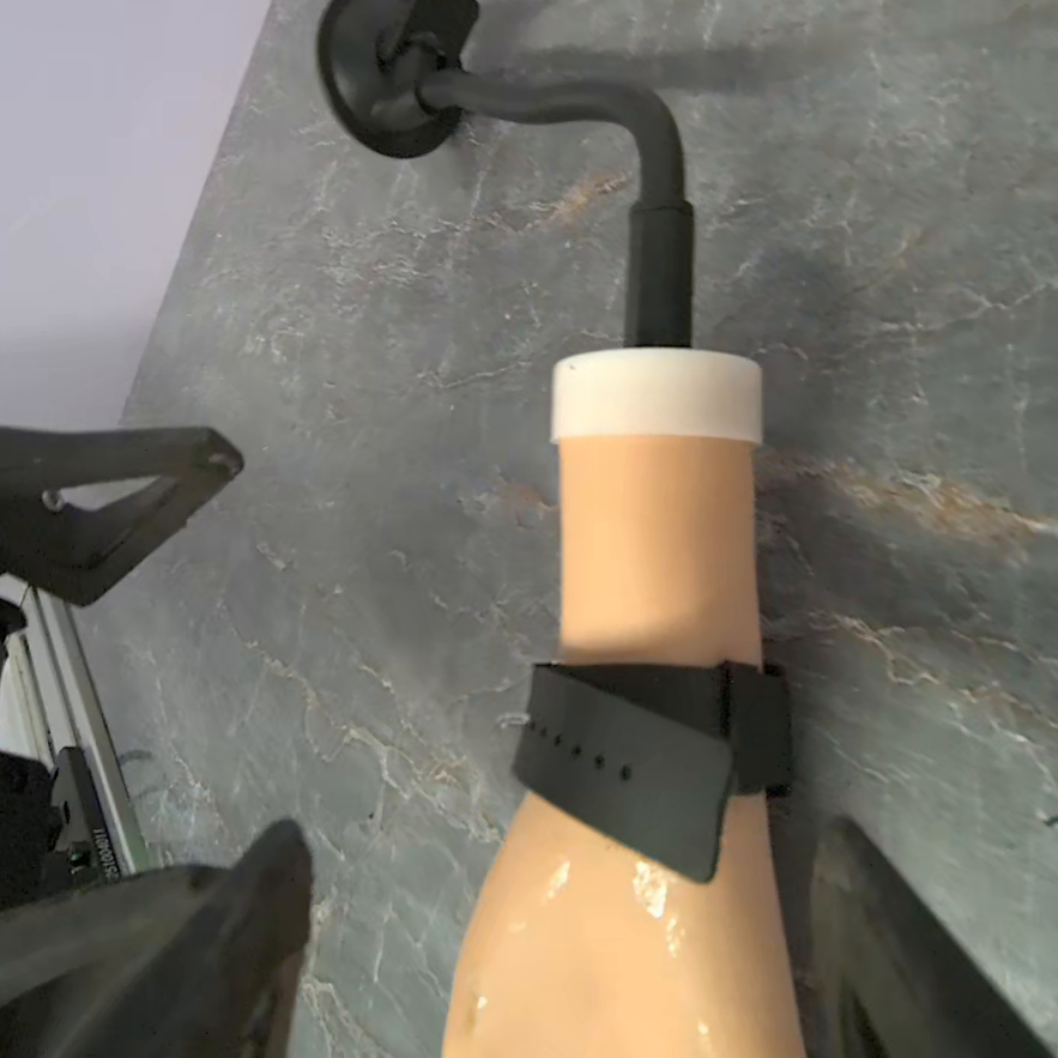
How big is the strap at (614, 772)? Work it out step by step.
Physical size ≈ 5.8 cm
Endpoints: (514, 772), (790, 772)
Size in the image = 790 − 514 = 276 px
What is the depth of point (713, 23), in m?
0.256
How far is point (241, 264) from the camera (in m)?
0.492
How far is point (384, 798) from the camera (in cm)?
27.8
